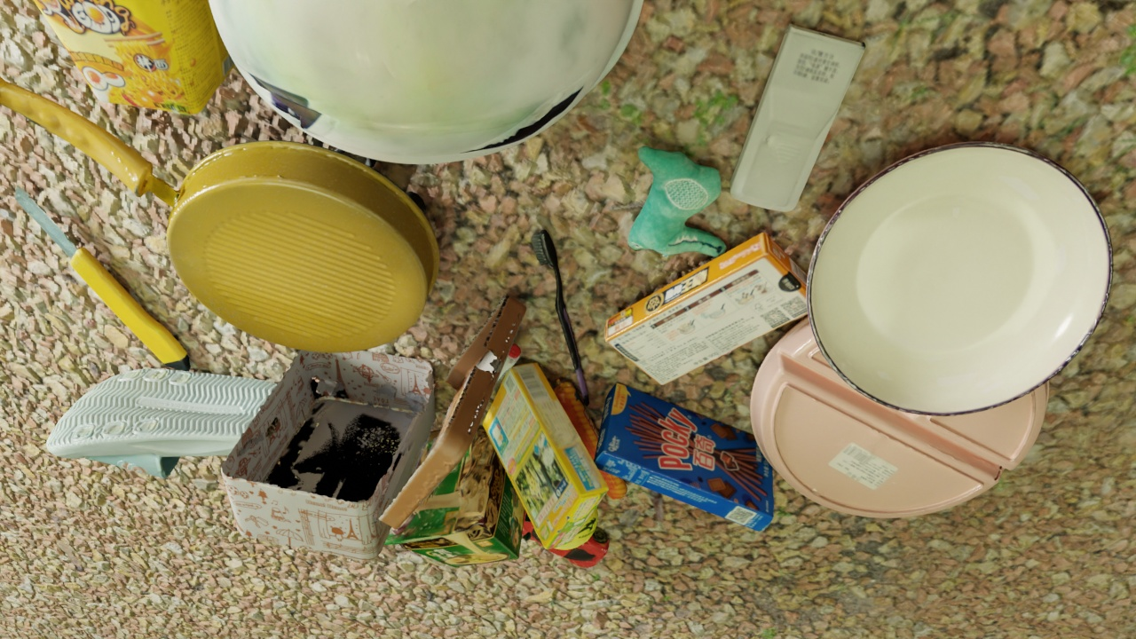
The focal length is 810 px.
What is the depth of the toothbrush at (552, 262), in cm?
68.6
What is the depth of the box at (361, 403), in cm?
68.4
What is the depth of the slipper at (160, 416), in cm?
80.4
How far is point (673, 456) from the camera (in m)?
0.694
